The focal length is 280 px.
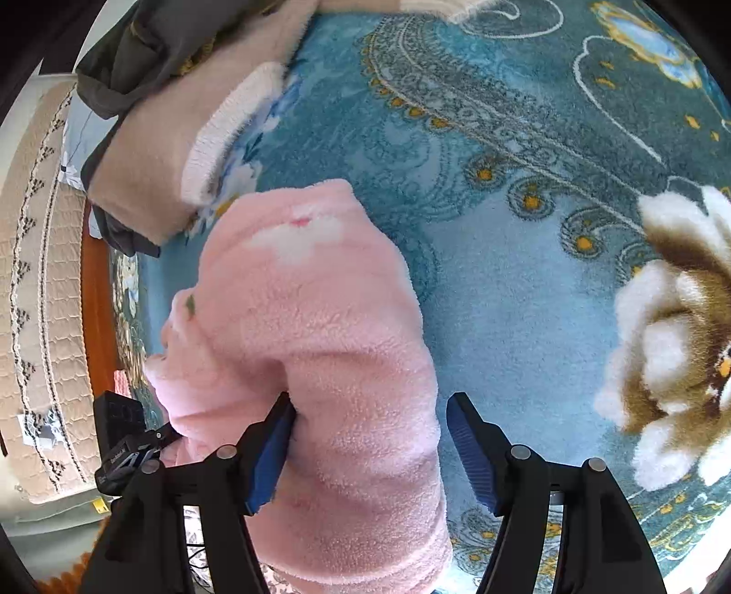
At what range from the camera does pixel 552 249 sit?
0.103 m

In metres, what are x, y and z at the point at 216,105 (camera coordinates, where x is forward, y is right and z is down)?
(0.168, -0.138, -0.194)

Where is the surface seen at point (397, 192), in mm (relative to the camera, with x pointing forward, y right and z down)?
(139, 15, -69)

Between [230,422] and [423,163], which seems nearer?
[230,422]

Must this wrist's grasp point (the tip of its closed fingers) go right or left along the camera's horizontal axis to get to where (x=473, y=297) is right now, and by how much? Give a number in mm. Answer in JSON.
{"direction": "right", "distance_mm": 46}

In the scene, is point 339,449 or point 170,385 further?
point 170,385

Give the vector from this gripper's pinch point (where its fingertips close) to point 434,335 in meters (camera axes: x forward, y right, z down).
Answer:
(0.005, 0.030, -0.030)

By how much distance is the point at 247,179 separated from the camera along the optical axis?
0.693 ft

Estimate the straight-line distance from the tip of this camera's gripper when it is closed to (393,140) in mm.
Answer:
141

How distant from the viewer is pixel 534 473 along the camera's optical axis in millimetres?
60

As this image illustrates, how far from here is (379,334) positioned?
0.098 meters

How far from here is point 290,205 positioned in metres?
0.108

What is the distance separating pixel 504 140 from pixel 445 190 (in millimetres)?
42

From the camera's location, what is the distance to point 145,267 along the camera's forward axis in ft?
1.319

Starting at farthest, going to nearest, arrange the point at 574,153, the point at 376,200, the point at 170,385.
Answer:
the point at 376,200
the point at 170,385
the point at 574,153

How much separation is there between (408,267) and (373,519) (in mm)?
115

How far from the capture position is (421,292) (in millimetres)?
137

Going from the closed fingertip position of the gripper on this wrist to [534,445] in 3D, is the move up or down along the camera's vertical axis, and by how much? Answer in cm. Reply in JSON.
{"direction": "down", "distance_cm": 2.5}

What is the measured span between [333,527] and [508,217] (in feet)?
0.493

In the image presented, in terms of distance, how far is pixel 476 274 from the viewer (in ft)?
0.401

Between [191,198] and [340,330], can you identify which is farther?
[191,198]

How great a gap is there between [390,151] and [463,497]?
20.4cm

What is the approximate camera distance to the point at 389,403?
0.095 metres

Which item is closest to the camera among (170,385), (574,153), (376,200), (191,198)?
(574,153)

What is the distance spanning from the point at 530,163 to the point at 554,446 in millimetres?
137

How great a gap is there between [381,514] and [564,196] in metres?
0.152

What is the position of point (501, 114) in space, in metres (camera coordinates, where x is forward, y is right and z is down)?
(0.103, 0.067, -0.106)
